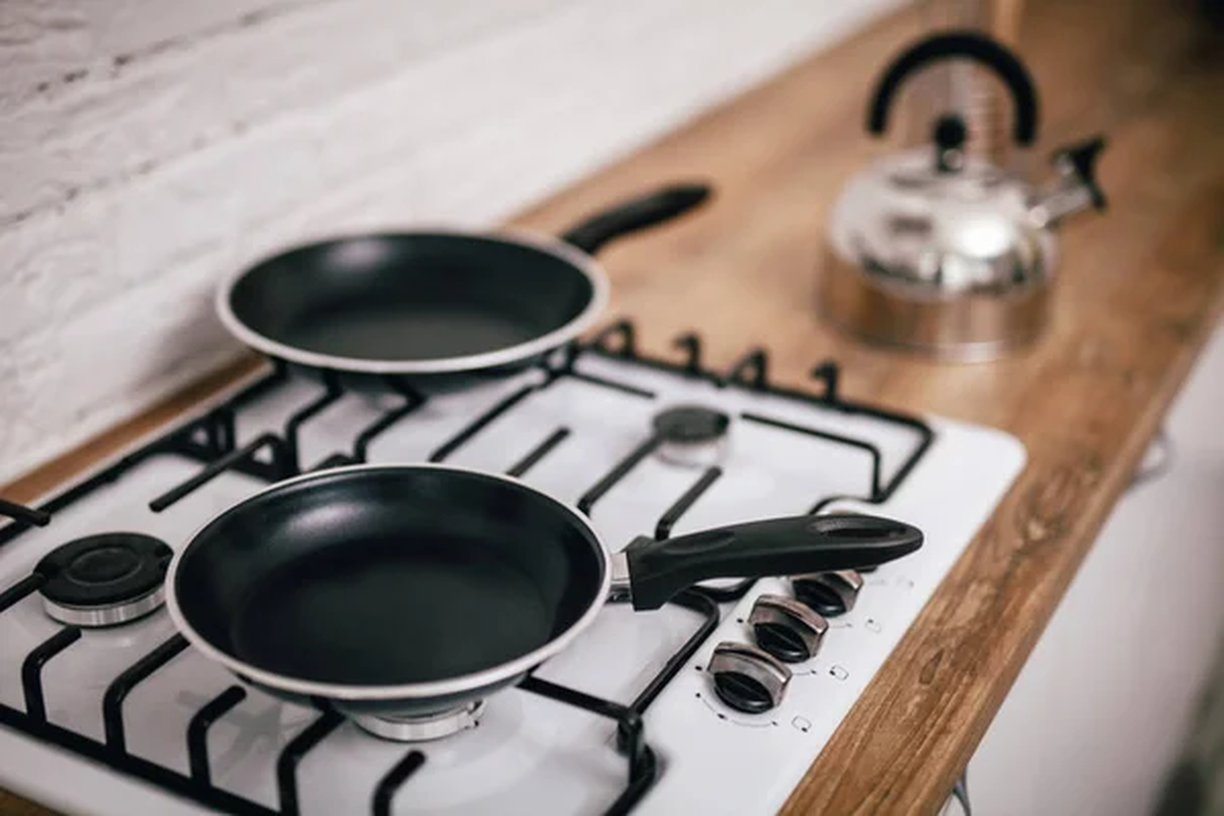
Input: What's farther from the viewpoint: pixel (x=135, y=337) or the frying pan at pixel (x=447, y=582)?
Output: pixel (x=135, y=337)
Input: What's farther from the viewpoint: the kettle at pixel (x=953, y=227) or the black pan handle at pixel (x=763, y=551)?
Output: kettle
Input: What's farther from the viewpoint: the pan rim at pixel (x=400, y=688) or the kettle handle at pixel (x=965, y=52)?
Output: kettle handle
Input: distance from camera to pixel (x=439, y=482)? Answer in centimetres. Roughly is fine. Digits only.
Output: 129
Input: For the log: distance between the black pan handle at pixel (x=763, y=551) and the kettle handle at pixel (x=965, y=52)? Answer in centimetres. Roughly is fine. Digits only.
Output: 57
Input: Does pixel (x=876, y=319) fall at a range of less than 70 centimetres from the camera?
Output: Nope.
